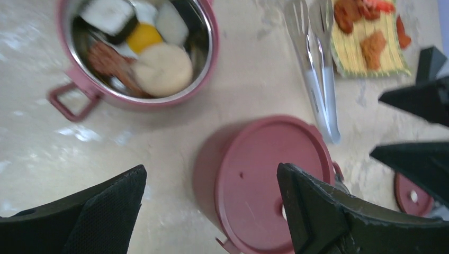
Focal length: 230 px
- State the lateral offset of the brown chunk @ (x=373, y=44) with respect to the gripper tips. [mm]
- right 276 millimetres
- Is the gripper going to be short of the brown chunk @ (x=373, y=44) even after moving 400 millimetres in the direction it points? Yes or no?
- no
